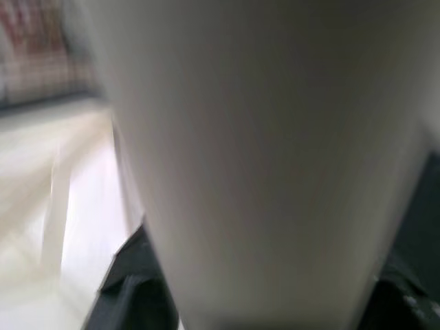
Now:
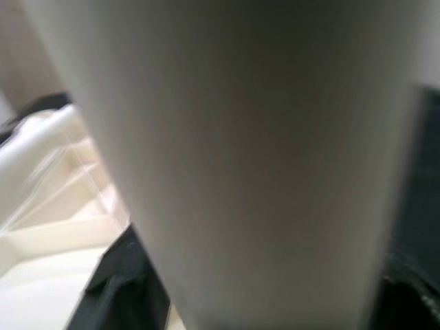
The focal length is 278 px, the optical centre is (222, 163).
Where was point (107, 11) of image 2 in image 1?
out of view
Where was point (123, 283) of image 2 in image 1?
on the gripper
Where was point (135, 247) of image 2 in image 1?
on the gripper
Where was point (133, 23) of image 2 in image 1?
out of view
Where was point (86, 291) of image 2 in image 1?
on the gripper
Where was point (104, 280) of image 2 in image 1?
on the gripper
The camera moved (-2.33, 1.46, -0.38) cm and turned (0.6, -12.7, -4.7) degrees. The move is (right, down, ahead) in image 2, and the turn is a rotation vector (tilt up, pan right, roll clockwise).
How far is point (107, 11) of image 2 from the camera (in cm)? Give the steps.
Match in image 1: out of view, so can't triangulate
Estimated depth: about 4.7 cm
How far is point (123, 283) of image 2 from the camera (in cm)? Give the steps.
Match in image 1: it moves with the camera, so can't triangulate
Estimated depth: about 6.2 cm
